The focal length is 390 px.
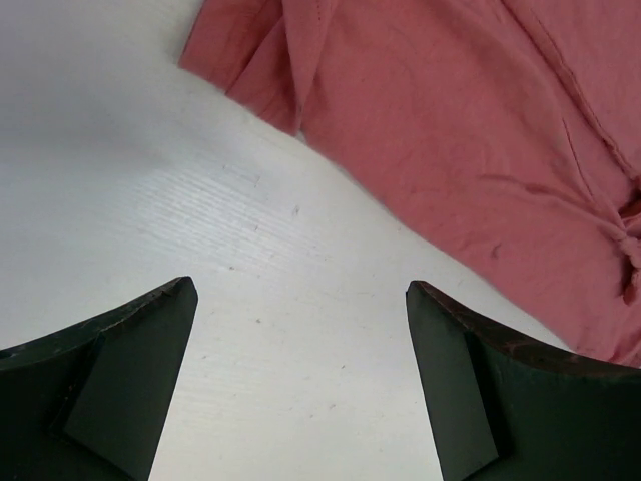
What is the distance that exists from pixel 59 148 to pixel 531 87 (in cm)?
27.5

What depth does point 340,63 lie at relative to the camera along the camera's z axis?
0.200 m

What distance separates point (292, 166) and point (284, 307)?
9.8 centimetres

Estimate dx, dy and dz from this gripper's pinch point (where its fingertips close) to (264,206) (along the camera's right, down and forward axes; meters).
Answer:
(-0.022, -0.038, 0.079)

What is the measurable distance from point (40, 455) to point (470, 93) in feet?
0.844

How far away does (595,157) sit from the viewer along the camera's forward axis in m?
0.309

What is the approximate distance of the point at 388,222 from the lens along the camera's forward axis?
0.878ft

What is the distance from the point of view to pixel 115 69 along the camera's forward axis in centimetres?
17.1

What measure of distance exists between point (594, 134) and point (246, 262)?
0.276m

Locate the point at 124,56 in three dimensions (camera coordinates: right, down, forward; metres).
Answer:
(-0.082, -0.082, 0.170)

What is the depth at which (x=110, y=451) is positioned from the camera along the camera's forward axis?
0.299 feet

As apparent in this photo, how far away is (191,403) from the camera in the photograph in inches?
10.97

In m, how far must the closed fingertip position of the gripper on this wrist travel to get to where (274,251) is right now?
0.098

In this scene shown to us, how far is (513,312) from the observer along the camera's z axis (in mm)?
376

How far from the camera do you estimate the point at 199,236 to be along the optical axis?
8.75 inches

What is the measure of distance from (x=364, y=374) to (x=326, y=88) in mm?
236

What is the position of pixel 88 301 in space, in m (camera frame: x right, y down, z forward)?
(-0.124, 0.031, 0.215)

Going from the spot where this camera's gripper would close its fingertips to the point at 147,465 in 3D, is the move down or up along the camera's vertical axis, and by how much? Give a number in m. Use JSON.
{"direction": "down", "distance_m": 0.046}

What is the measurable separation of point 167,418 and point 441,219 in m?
0.238

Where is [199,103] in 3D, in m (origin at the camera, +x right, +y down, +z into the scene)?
(-0.055, -0.068, 0.190)

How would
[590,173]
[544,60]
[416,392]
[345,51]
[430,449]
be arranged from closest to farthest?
[345,51], [544,60], [590,173], [416,392], [430,449]

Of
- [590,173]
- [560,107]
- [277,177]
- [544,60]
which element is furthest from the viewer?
[590,173]

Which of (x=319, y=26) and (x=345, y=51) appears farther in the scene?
(x=345, y=51)

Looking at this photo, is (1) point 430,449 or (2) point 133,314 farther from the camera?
(1) point 430,449

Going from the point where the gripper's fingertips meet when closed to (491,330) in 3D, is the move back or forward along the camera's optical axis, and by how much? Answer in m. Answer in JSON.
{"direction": "back", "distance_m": 0.056}

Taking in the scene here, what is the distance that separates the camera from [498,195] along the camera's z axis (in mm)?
285

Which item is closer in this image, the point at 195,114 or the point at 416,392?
the point at 195,114
